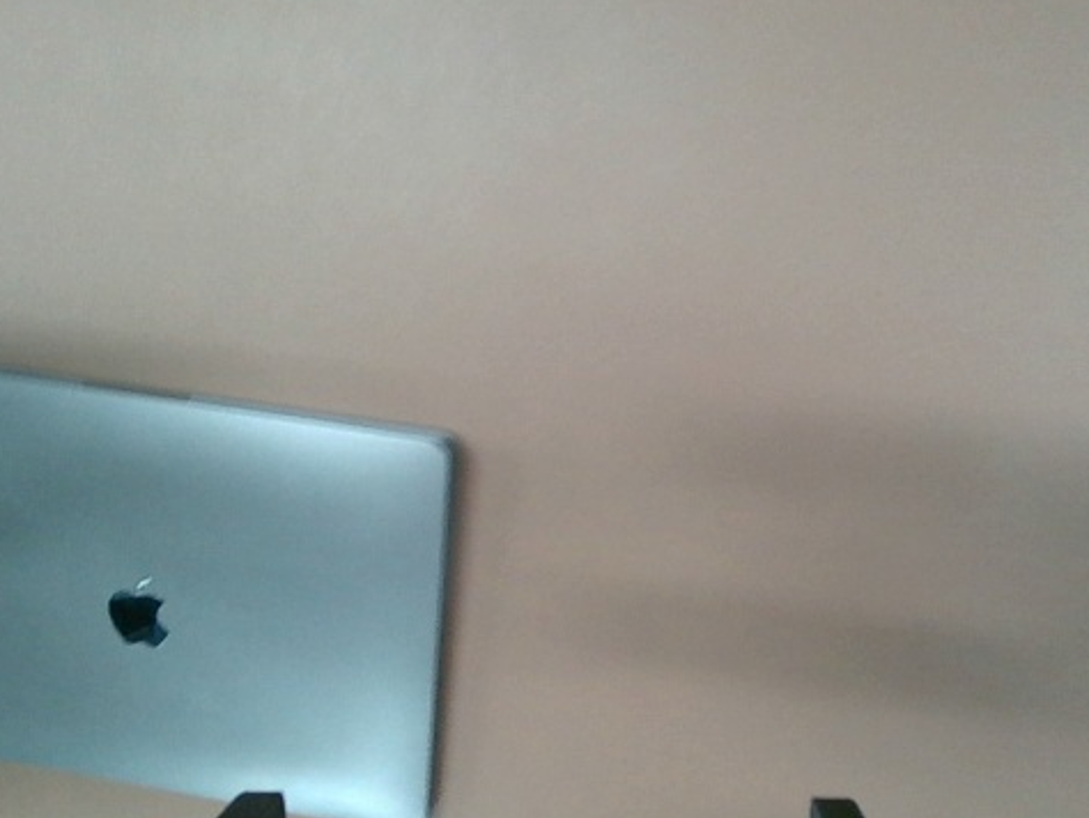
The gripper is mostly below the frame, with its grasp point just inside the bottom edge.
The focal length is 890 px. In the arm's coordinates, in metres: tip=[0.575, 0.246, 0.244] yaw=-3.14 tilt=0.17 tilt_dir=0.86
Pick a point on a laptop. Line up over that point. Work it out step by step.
Laptop: at (161, 591)
Spot straight below the gripper: (646, 491)
Gap right in the image ≈ -0.234 m
Gap up in the image ≈ -0.051 m
Image right, in the arm's axes = (cos(yaw), sin(yaw)) = (cos(-3.14), sin(-3.14)) = (-1.000, -0.002)
Image up, in the arm's axes = (-sin(yaw), cos(yaw)) = (0.002, -1.000)
Move = gap right × image right + gap up × image up = -0.234 × (-1.000, -0.002) + (-0.051) × (0.002, -1.000) = (0.234, 0.051) m
Goal = tip + move = (0.575, 0.246) + (0.234, 0.051) = (0.809, 0.297) m
Distance to move = √(0.234² + 0.051²) = 0.239 m
Lined up before the move (within 0.02 m)? 0.239 ≥ 0.02, so no
